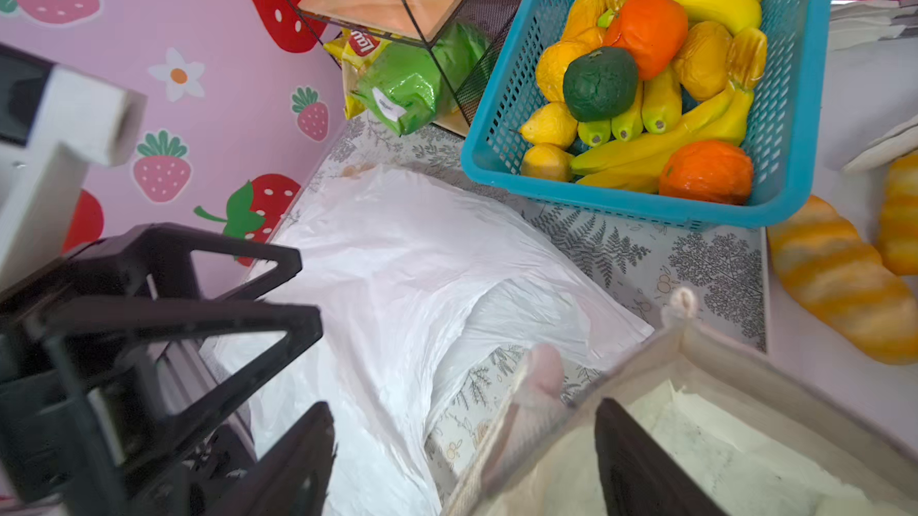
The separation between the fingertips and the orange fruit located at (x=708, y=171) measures 27.6 cm.
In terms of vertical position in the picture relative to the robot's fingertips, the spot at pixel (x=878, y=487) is further down.
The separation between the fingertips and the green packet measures 38.2 cm.
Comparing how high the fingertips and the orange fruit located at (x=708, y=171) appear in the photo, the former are lower.
